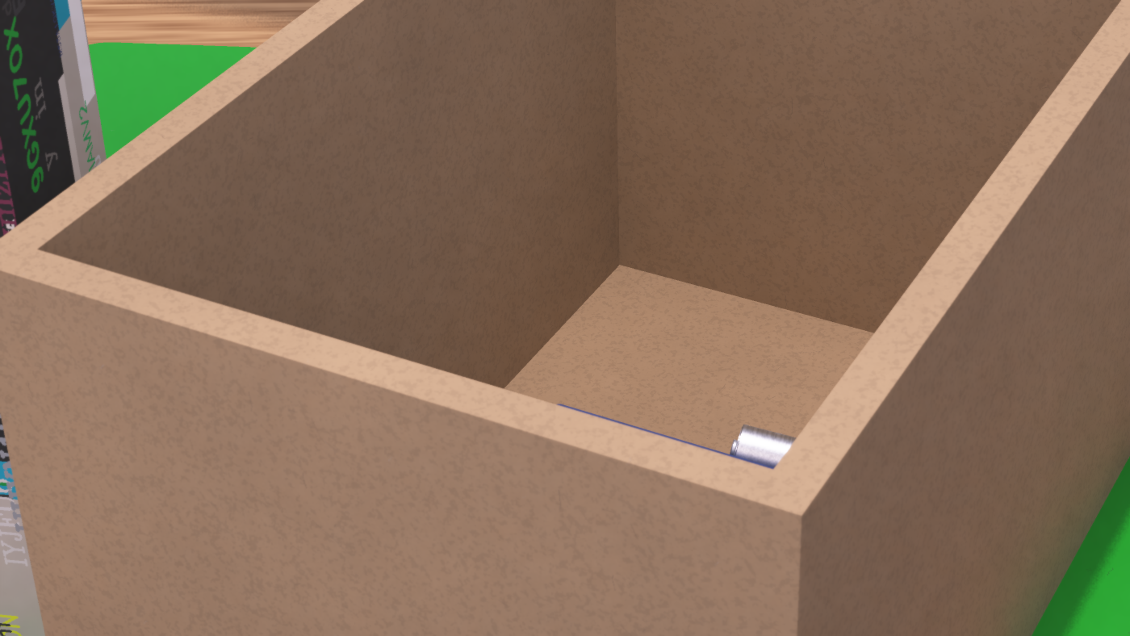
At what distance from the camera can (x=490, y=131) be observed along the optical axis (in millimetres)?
703

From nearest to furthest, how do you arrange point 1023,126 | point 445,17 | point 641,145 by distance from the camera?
point 445,17
point 1023,126
point 641,145

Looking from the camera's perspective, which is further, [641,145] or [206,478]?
[641,145]

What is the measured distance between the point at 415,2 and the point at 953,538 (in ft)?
0.703

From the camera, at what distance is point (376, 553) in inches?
19.78

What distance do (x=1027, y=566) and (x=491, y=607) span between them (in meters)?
0.195

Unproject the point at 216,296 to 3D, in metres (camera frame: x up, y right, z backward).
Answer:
(0.005, -0.088, -0.592)

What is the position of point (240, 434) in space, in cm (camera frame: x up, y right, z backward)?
(-2.5, -7.0, -50.4)

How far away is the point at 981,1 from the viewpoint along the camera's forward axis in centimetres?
69.5

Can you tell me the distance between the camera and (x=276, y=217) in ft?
1.994

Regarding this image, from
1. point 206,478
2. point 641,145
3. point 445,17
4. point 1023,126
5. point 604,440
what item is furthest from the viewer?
point 641,145

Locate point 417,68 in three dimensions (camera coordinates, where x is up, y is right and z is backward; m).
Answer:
(0.070, -0.041, -0.654)

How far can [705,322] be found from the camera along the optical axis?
30.94 inches

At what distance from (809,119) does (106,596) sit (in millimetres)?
295

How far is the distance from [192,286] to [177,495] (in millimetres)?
73

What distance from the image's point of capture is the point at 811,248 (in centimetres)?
77.3

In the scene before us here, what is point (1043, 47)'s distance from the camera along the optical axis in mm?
693

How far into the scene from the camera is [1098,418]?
26.23 inches

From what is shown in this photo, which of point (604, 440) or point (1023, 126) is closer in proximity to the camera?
point (604, 440)

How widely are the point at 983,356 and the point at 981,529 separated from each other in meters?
0.059

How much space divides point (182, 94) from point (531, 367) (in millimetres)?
243

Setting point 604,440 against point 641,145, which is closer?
point 604,440

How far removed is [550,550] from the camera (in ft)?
1.560
